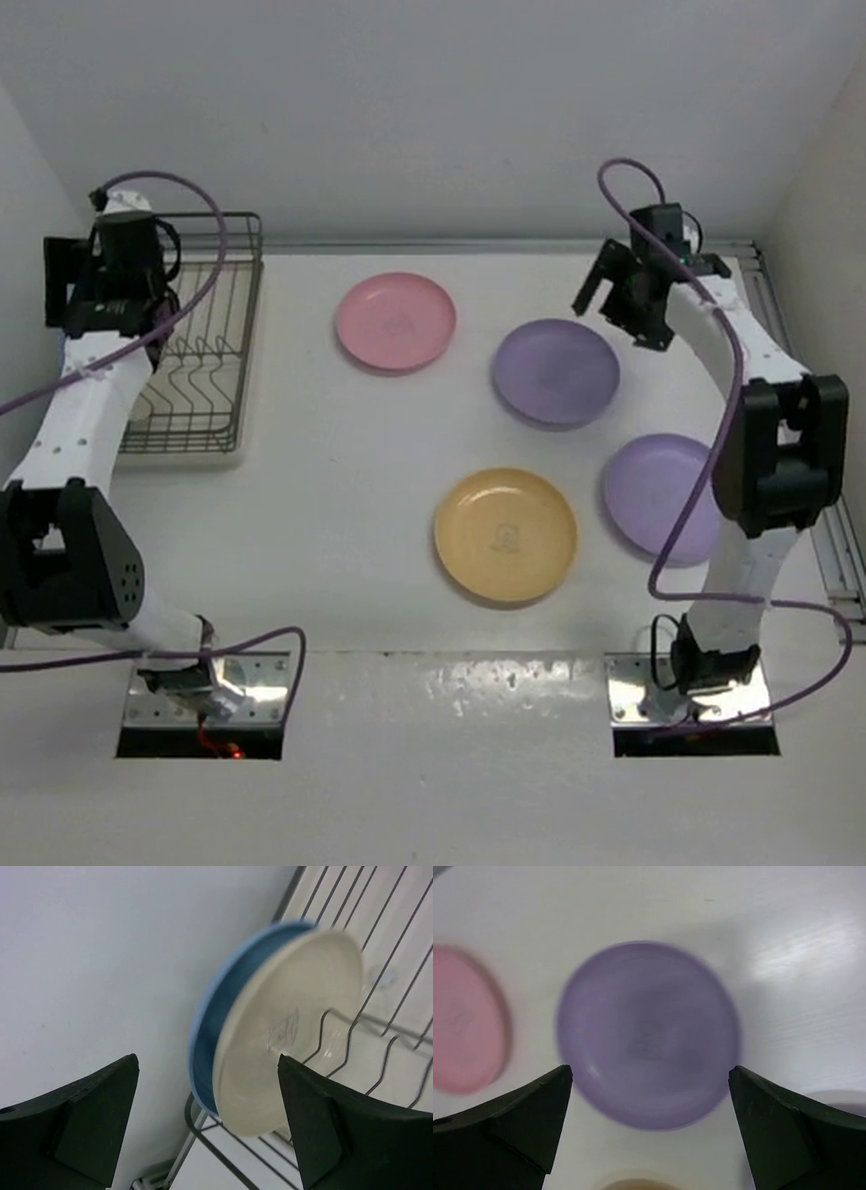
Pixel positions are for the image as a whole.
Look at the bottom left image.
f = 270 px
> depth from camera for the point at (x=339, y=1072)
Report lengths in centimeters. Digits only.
32.6
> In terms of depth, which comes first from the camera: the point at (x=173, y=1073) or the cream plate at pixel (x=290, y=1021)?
cream plate at pixel (x=290, y=1021)
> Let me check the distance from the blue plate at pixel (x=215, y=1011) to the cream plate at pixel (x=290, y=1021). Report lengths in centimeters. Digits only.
8.8
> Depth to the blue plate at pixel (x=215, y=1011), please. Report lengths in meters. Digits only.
0.192
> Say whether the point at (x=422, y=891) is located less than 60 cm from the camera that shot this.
yes
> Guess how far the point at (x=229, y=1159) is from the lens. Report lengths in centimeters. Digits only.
39.9
